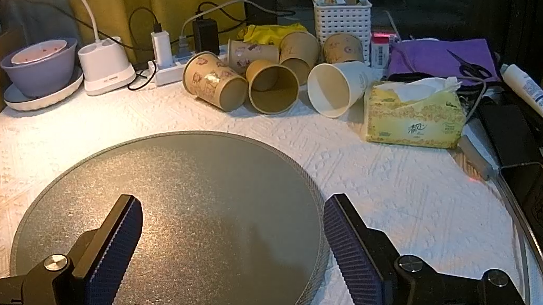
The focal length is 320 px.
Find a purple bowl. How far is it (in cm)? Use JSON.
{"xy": [40, 69], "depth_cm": 49.5}
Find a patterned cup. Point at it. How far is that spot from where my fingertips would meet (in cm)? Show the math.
Where the fingertips would meet: at (236, 202), depth ≈ 12.9 cm
Patterned cup: at (212, 82), depth ≈ 44.5 cm
Ahead = object depth - fingertip depth = 44.5 - 12.9 = 31.6 cm
Right of the fingertips ≈ -3.1 cm
Down from the fingertips ≈ -7.9 cm
Straight-line distance = √(ahead² + right² + down²) = √(31.6² + (-3.1)² + (-7.9)²) = 32.7 cm
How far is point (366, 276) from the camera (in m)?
0.072
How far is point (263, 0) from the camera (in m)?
0.639
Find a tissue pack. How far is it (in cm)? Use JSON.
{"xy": [413, 119], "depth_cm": 32.1}
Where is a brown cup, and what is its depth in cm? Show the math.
Pixel: (272, 86)
Edges: (248, 87), (298, 87)
Size in pixels = 298 - 248 = 50 px
Actual size ≈ 7.2 cm
Distance from the camera = focal length × actual size / size in pixels = 320 × 7.2 / 50 = 46.1 cm
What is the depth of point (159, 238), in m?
0.269
